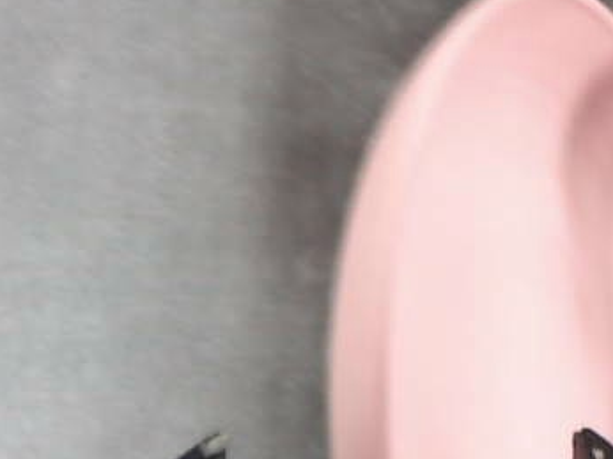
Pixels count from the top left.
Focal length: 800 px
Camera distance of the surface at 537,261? 243 mm.
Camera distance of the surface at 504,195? 234 mm.
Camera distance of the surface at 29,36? 325 mm.
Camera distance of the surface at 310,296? 298 mm.
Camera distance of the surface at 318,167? 306 mm.
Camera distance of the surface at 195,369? 298 mm.
